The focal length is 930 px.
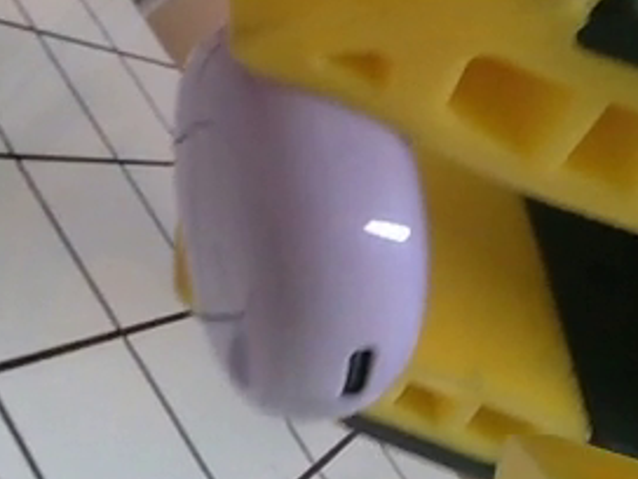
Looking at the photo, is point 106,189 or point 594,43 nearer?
point 594,43

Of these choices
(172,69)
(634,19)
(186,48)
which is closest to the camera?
(634,19)

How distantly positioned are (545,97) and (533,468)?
3.5 centimetres

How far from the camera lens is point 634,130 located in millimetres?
94

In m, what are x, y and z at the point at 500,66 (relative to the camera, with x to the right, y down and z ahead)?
(0.019, -0.018, 0.096)

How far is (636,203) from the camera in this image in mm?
96

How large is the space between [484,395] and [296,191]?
2.28 inches

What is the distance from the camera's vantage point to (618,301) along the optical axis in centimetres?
15.5

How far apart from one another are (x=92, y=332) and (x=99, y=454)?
6.3 cm

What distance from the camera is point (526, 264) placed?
0.155 m

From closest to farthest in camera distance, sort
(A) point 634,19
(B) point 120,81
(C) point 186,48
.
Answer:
(A) point 634,19 < (B) point 120,81 < (C) point 186,48

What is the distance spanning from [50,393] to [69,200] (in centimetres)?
12.9

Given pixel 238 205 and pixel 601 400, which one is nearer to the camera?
pixel 238 205

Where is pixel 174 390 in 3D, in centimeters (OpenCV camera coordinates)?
(-6.7, 6.9, 42.9)

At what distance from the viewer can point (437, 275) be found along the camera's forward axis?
0.147 metres

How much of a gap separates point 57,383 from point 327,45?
297mm

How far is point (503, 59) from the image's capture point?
3.42 inches

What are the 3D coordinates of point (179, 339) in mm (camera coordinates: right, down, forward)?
(-70, 49, 462)

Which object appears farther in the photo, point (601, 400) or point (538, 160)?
point (601, 400)

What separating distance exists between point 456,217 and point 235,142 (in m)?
0.066

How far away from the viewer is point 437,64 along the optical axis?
0.090 m

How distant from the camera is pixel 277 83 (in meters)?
0.097

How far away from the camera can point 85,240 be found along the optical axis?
1.451 feet
